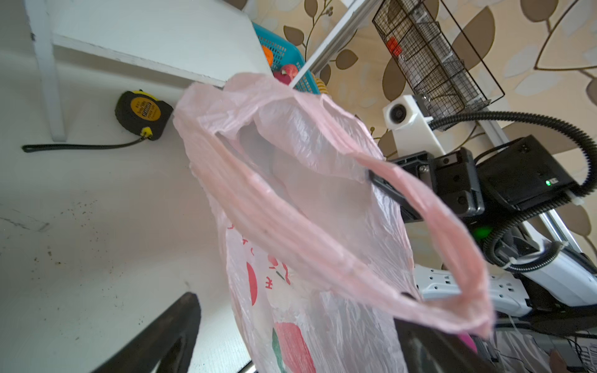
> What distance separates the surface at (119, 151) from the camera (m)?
About 0.324m from the camera.
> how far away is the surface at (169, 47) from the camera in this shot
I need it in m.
Around 0.259m.
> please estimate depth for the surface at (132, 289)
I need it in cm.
Its depth is about 27.1cm.
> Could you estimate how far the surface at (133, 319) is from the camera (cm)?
26.0cm, roughly.
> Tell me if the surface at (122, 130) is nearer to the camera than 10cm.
No.
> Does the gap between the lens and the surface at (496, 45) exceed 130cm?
No.
